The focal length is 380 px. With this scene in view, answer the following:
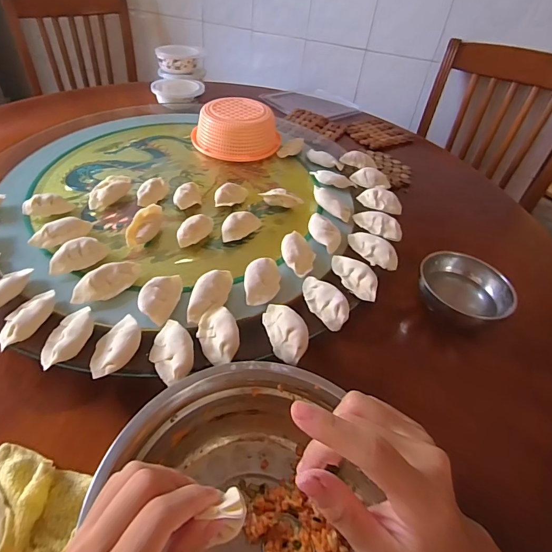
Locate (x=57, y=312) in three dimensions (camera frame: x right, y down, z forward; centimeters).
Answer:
(-23.9, 3.8, 39.7)

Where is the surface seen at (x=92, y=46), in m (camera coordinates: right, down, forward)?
(-0.681, -0.854, 1.253)

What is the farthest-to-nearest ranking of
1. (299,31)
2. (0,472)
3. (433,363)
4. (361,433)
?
(299,31) → (433,363) → (0,472) → (361,433)

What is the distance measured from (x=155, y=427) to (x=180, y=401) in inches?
1.11

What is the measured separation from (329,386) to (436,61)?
112.7 cm

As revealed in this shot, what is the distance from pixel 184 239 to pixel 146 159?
0.813 feet

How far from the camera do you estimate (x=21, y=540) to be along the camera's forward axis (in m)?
0.294

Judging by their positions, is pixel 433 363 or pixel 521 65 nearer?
pixel 433 363

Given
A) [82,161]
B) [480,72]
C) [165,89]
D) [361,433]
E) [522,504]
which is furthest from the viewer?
[480,72]

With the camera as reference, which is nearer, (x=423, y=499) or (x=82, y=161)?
(x=423, y=499)

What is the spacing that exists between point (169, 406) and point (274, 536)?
0.133 meters

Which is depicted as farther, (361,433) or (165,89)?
(165,89)

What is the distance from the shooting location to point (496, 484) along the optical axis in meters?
0.420

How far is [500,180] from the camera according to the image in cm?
117.1

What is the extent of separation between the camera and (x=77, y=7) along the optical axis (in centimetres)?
116.0

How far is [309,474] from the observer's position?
8.07 inches

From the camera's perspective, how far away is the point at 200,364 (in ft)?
1.258

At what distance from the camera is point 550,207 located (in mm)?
2136

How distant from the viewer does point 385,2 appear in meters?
1.052

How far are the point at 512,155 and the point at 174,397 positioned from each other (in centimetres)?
119.1

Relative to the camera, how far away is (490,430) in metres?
0.441

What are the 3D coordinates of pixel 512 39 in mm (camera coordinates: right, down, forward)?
(658, -667, 1047)

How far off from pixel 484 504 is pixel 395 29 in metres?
1.183
